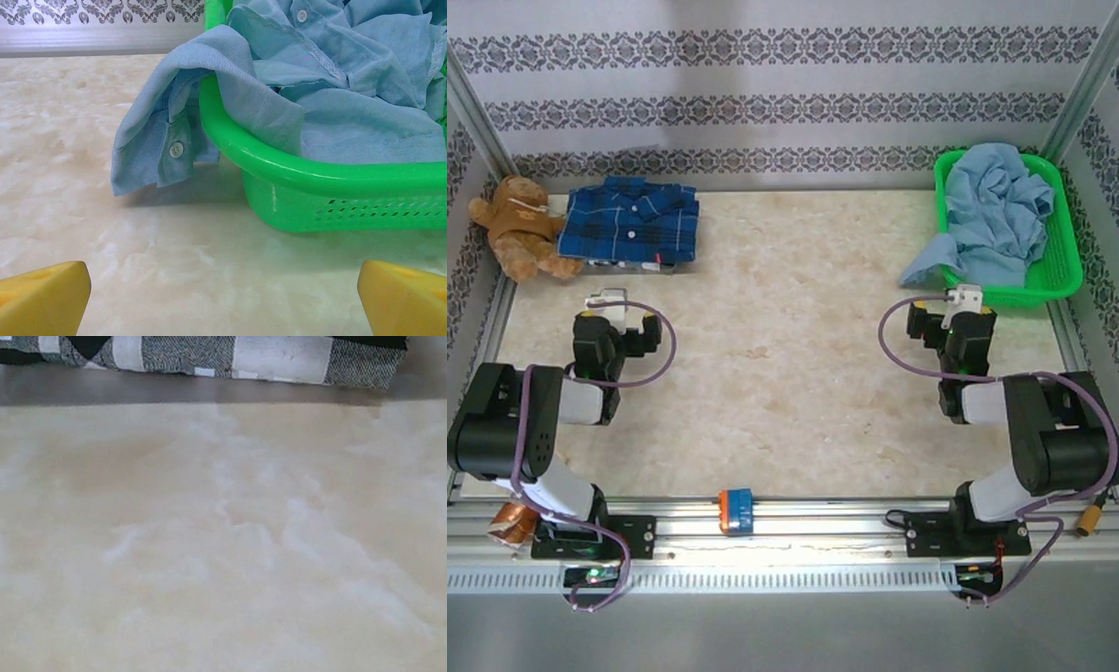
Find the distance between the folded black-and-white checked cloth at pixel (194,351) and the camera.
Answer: 8.7 inches.
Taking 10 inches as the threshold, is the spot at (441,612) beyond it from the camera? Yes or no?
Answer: No.
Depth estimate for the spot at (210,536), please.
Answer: 7.5 inches.
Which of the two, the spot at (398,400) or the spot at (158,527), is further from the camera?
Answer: The spot at (398,400).
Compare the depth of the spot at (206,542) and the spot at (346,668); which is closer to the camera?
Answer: The spot at (346,668).
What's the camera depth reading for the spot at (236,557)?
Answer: 7.3 inches.
